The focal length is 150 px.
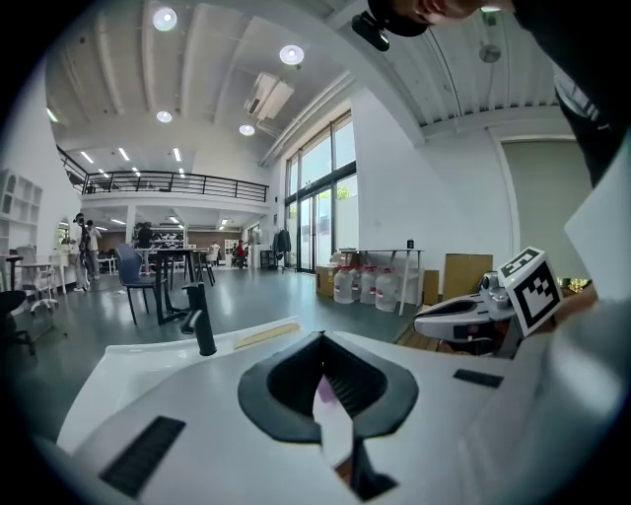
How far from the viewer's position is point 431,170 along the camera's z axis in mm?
1607

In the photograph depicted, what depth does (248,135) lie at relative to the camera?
15.069ft

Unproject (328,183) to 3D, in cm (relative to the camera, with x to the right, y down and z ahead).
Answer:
(29.0, -183.8, 356.4)

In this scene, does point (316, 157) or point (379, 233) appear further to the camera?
point (316, 157)

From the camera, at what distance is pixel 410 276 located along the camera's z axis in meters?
1.57

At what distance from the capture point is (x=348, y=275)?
2.05m

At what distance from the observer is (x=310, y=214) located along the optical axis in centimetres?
422.6

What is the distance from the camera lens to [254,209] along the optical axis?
215.80 inches

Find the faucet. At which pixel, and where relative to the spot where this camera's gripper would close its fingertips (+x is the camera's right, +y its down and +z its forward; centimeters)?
(202, 321), offset (-26.8, 9.4, 16.1)

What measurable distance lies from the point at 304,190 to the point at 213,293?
3610 mm

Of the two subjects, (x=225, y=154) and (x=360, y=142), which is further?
(x=225, y=154)

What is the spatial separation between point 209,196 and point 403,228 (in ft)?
19.42

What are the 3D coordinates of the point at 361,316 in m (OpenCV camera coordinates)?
(0.500, 0.687, 1.589)

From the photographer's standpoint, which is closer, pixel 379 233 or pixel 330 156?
pixel 379 233

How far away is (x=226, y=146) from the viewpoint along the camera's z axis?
4598 millimetres

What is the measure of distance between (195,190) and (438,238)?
6914 mm

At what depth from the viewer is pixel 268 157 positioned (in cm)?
508.3

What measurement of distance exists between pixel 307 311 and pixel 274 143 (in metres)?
5.56
